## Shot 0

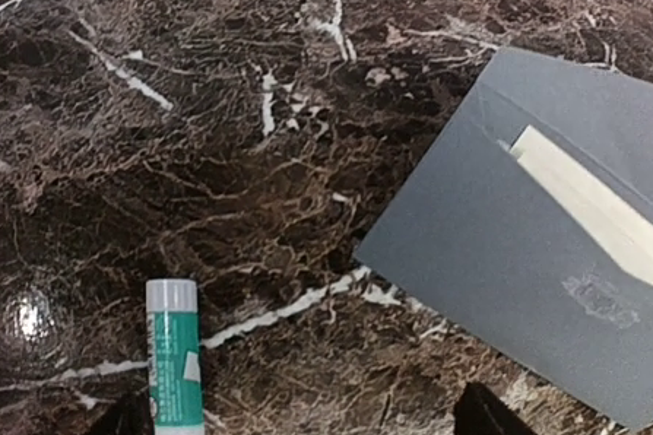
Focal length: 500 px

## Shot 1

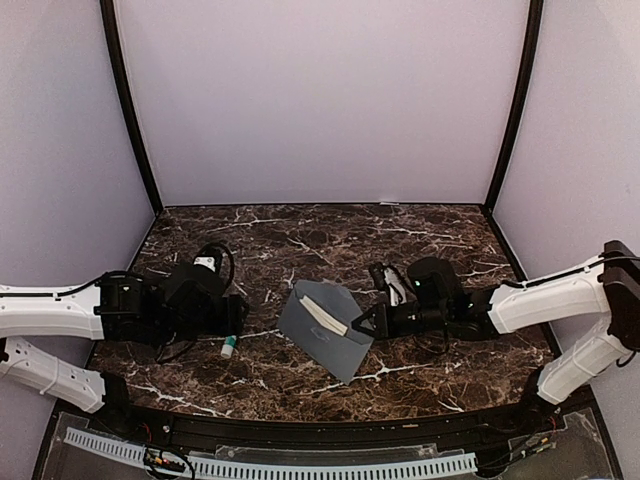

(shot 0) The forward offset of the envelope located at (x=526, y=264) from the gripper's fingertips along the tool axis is 127 millimetres.
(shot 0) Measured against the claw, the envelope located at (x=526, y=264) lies right.
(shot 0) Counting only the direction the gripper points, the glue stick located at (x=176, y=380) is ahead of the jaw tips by 74 millimetres.
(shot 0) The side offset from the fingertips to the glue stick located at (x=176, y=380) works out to 53 millimetres to the left.
